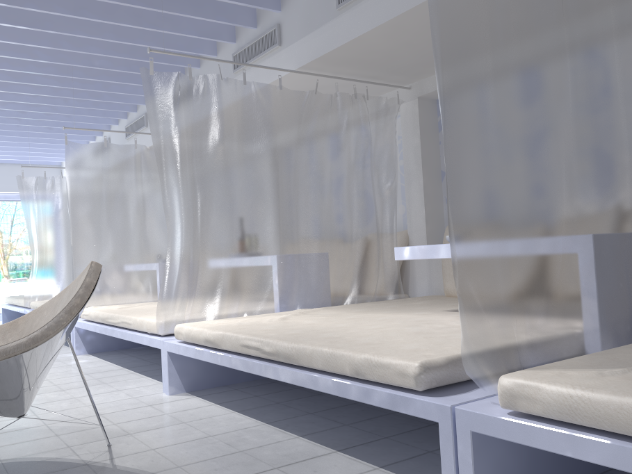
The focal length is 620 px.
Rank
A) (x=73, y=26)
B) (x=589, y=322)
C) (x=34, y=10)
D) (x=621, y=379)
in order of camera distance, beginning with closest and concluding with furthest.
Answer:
(x=621, y=379) < (x=589, y=322) < (x=34, y=10) < (x=73, y=26)

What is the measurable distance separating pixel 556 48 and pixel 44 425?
274 cm

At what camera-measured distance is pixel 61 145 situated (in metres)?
8.77

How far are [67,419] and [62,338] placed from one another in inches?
39.7

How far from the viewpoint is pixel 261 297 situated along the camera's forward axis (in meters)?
3.87

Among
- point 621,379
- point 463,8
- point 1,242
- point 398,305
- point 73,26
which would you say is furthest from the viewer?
point 1,242

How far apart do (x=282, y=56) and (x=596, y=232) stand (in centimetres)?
278

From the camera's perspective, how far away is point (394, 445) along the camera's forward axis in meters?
2.33

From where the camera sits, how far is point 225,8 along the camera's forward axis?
445 centimetres

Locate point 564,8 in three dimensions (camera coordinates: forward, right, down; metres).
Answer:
(2.08, 0.85, -0.78)

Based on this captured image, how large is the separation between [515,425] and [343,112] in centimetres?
310

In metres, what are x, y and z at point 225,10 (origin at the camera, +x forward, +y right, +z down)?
(4.45, -0.65, -1.64)

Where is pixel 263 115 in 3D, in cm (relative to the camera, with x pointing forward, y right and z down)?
(393, -33, -78)

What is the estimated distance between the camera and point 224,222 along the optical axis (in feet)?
12.3

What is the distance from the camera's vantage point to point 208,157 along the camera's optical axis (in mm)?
3721

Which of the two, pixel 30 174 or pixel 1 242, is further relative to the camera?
pixel 1 242

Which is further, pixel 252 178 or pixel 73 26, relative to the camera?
pixel 73 26

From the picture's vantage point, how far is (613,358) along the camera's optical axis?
1.68 metres

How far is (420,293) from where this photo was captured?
466cm

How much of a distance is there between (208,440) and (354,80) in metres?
2.78

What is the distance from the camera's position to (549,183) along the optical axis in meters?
1.95

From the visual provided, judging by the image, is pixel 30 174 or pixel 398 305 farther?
pixel 30 174

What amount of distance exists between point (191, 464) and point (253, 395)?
1.08m
